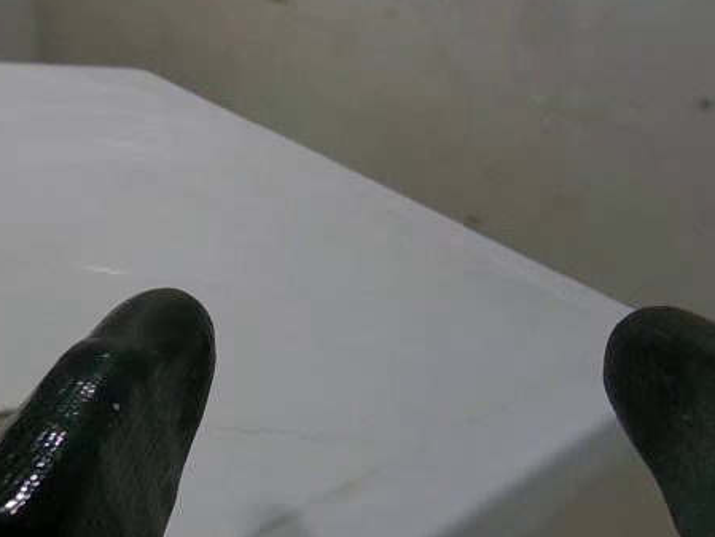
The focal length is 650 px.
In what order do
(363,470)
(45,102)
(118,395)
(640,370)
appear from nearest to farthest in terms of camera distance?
(118,395)
(640,370)
(363,470)
(45,102)

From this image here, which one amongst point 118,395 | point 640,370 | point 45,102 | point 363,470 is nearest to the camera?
point 118,395

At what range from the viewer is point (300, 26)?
2.827ft

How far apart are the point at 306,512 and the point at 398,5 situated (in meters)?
0.702

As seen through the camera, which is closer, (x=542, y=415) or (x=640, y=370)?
(x=640, y=370)

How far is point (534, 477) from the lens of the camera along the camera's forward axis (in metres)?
0.263

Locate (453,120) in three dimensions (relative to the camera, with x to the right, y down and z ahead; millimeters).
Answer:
(117, -181, 787)

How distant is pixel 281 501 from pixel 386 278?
197 mm

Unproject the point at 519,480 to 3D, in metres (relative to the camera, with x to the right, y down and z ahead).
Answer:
(0.066, 0.086, 0.260)

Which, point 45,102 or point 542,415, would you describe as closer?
point 542,415

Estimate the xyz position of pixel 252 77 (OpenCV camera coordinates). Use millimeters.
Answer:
(-152, -277, 936)

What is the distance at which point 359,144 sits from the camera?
2.756ft

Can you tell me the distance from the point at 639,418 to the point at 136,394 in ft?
0.226

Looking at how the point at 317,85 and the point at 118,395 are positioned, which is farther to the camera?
the point at 317,85

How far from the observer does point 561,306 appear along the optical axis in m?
0.410

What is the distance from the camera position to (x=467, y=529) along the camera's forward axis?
236 millimetres

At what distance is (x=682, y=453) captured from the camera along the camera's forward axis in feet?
0.268

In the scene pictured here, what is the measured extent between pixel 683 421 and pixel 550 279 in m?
0.373

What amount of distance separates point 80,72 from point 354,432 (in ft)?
2.378

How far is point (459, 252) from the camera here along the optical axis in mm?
463

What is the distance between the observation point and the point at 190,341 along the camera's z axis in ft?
0.296

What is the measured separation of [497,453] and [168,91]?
2.167 ft

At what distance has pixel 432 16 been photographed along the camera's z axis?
0.781 m
